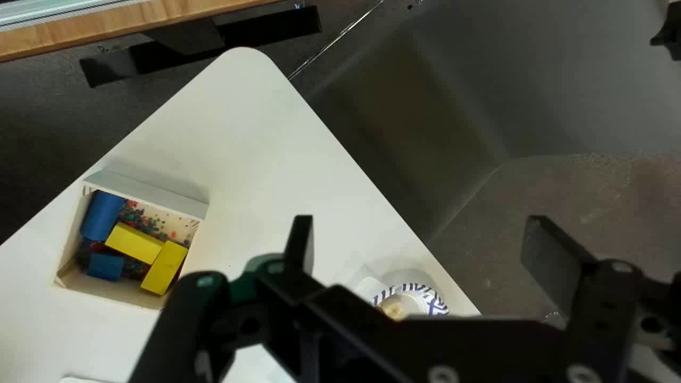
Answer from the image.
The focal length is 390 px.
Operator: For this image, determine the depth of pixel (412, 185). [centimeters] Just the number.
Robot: 107.3
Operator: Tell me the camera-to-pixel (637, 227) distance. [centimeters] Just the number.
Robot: 170.9
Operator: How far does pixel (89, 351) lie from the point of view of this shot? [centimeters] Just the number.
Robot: 54.5
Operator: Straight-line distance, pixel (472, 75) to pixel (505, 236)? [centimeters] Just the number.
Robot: 78.2
